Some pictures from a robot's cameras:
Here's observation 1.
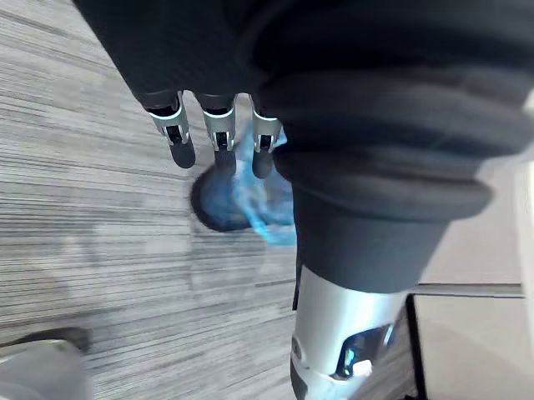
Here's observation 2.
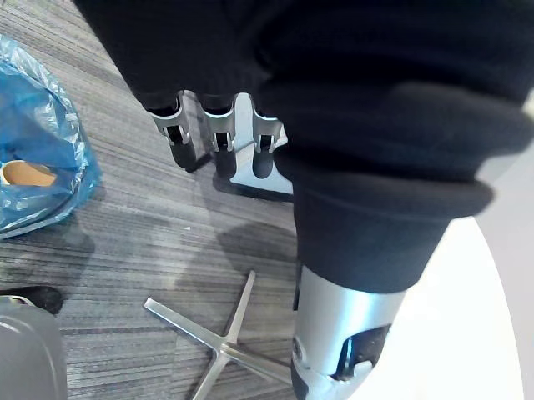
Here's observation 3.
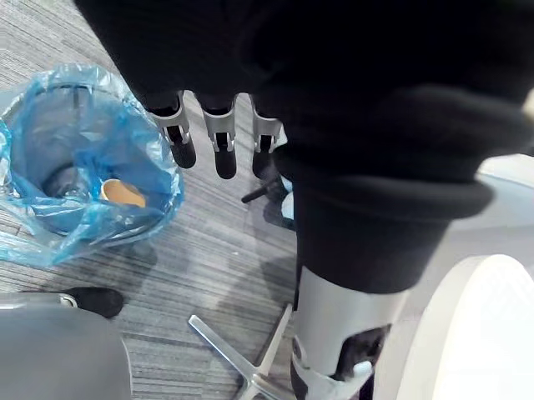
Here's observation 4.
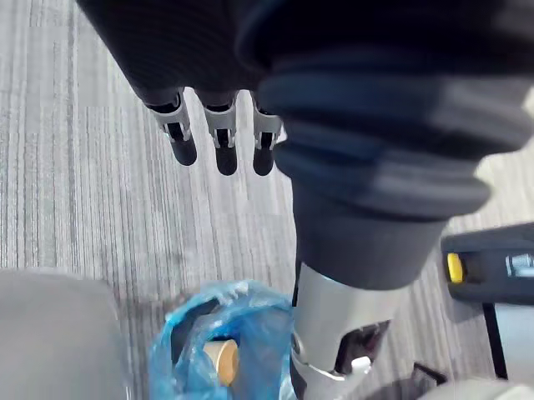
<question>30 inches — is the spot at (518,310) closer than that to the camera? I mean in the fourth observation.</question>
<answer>no</answer>
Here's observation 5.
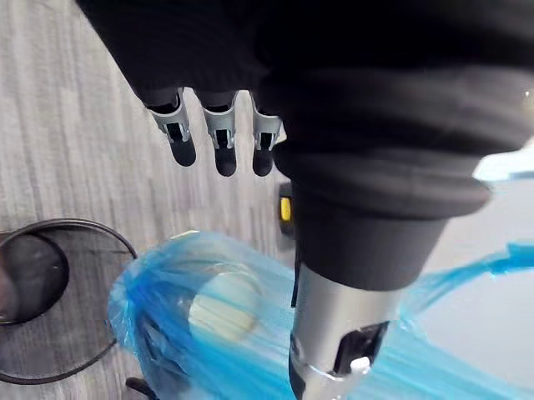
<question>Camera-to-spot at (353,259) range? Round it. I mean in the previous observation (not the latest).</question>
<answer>2 inches from the camera.</answer>
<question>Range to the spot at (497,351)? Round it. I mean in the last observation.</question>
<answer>Estimated at 49 inches.</answer>
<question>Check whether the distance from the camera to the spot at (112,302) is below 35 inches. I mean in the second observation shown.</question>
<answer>yes</answer>
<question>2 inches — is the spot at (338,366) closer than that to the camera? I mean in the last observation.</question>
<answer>no</answer>
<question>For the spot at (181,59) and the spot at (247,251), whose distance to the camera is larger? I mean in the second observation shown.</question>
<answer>Looks like the spot at (247,251).</answer>
